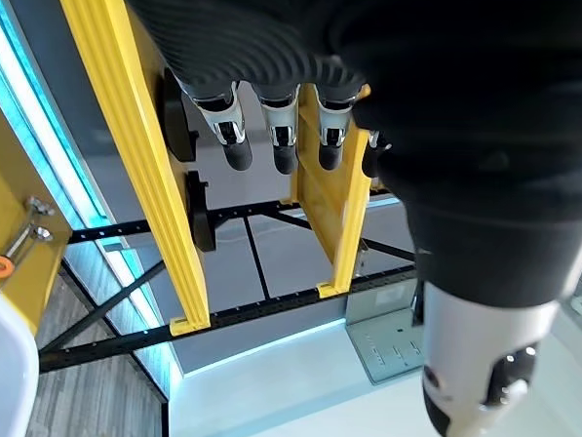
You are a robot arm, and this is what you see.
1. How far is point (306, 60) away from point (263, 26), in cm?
Straight line: 1.4 centimetres.
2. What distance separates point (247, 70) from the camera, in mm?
It's about 88 millimetres away.
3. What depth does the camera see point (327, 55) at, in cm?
Depth: 7.0 centimetres.
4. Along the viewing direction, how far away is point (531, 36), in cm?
It's about 4.4 centimetres away.
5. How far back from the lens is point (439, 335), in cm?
7.0 centimetres or so.
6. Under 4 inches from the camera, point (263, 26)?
yes
